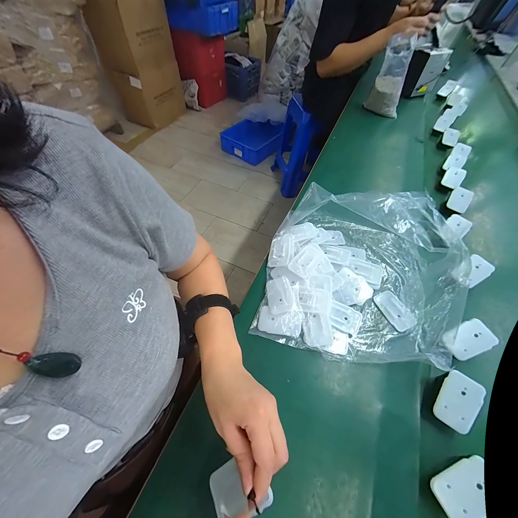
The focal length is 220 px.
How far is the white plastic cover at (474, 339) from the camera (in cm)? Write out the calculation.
Edge pixels: (450, 351), (489, 328)
Actual span ≈ 7.0 cm
Span in the image = √((489 - 450)² + (351 - 328)²) = 45 px
Distance from the camera = focal length · actual span / span in the image = 220 · 7.0 / 45 = 34.2 cm
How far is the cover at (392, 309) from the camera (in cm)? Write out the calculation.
Edge pixels: (379, 293), (410, 329)
Actual span ≈ 8.3 cm
Span in the image = √((410 - 379)² + (329 - 293)²) = 48 px
Distance from the camera = focal length · actual span / span in the image = 220 · 8.3 / 48 = 38.0 cm
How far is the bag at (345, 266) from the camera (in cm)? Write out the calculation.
Edge pixels: (265, 268), (468, 288)
Actual span ≈ 35.1 cm
Span in the image = √((468 - 265)² + (288 - 268)²) = 204 px
Distance from the camera = focal length · actual span / span in the image = 220 · 35.1 / 204 = 37.9 cm
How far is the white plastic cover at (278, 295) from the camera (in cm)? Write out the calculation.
Edge pixels: (279, 277), (279, 314)
Actual span ≈ 6.5 cm
Span in the image = 314 - 277 = 37 px
Distance from the camera = focal length · actual span / span in the image = 220 · 6.5 / 37 = 38.6 cm
